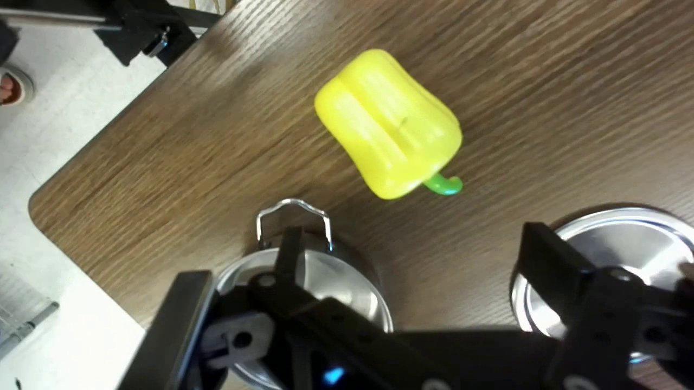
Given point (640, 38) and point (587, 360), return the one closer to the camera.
Point (587, 360).
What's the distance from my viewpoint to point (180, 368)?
0.081 m.
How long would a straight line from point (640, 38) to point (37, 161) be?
1.312 m.
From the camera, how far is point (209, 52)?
0.196 m.
